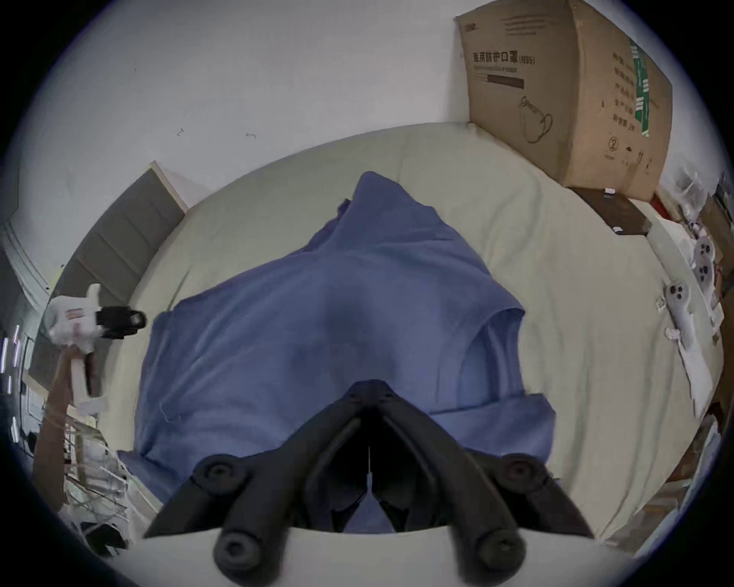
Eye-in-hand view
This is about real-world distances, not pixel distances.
The direct distance between the spot at column 530, row 188 and the spot at column 392, row 172 works out to 296 mm.
The direct distance between the spot at column 501, row 299 and the spot at column 387, row 402 works out to 177 mm.
The direct distance between the spot at column 477, row 210 and the spot at column 425, row 150 works out to 309 mm.
